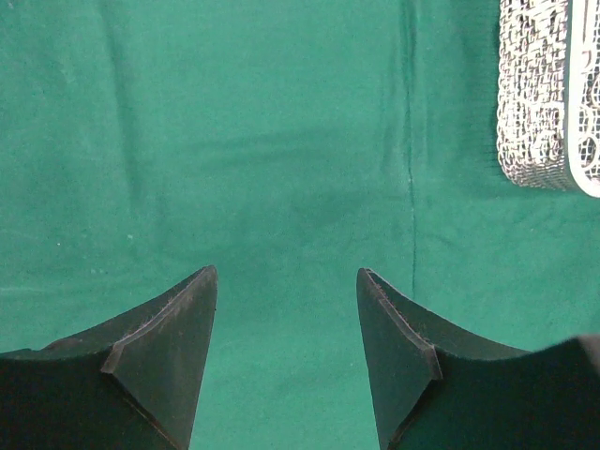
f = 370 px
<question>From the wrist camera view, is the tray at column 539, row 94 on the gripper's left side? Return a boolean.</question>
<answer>False</answer>
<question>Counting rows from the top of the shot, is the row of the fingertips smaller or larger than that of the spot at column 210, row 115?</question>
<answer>Larger</answer>
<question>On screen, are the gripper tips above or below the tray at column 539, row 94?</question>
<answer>Below</answer>
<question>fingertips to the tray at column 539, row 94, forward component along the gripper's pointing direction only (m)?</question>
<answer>0.143</answer>
